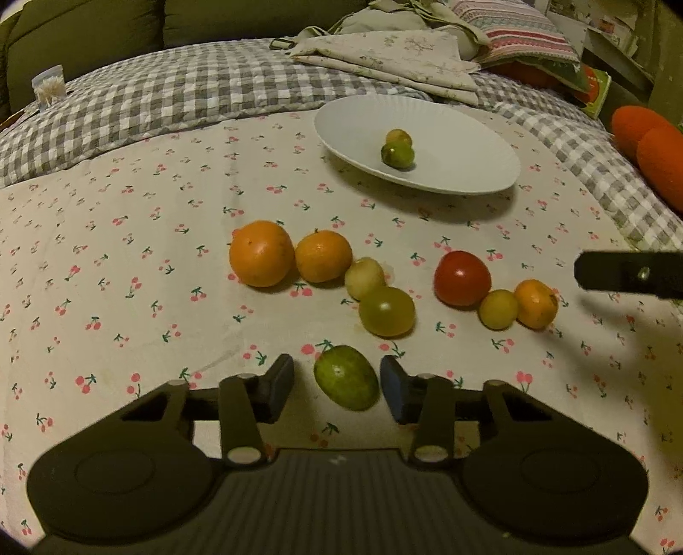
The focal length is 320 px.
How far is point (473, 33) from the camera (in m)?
0.44
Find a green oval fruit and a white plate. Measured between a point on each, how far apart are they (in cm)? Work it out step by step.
Green oval fruit: at (346, 377), depth ≈ 14.6 cm
White plate: at (461, 141), depth ≈ 32.0 cm
Difference in the image plane ≈ 25.2 cm
Depth difference = 32.0 - 14.6 = 17.4 cm
Straight-line distance = √(difference in the image plane² + depth difference²) = √(25.2² + 17.4²) = 30.6 cm
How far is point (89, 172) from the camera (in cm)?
28.9
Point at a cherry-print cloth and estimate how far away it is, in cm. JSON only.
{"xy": [128, 239], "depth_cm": 22.3}
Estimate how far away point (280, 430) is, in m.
0.15
